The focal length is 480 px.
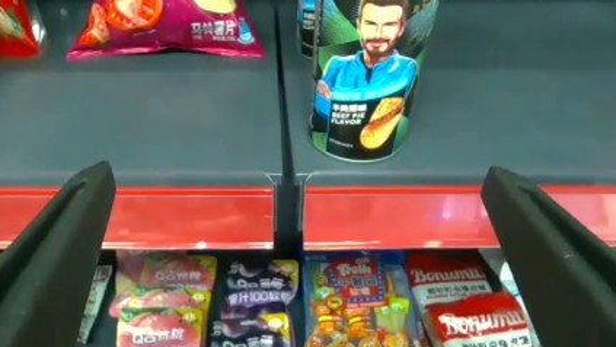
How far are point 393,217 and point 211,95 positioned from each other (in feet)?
0.543

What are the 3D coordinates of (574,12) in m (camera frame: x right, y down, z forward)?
(0.276, -0.167, 0.532)

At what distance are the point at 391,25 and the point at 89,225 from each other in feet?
0.636

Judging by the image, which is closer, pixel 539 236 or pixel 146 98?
pixel 539 236

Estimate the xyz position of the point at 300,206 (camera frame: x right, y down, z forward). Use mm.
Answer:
(-5, 20, 291)

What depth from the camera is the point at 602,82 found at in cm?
41.2

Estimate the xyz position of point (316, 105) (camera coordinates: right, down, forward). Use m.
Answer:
(0.005, -0.042, 0.302)

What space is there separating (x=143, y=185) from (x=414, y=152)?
0.173 meters

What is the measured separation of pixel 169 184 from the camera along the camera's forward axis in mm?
280

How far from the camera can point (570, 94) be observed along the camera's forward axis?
39.5 cm

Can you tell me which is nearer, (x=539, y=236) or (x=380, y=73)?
(x=539, y=236)

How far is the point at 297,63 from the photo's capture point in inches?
16.30

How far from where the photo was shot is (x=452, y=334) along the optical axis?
2.109 ft

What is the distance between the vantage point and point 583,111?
37.3 centimetres

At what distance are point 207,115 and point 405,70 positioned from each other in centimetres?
14.2

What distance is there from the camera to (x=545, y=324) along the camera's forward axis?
10.1cm

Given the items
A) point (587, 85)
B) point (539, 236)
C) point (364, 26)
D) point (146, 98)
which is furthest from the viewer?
point (587, 85)

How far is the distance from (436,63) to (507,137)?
0.378 ft

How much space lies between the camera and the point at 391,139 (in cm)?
30.2

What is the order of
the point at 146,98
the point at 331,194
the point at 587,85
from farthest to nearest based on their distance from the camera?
the point at 587,85
the point at 146,98
the point at 331,194

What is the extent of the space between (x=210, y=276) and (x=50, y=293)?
623 mm

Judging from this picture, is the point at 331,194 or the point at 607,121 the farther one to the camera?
the point at 607,121

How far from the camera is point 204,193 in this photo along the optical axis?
0.278 m
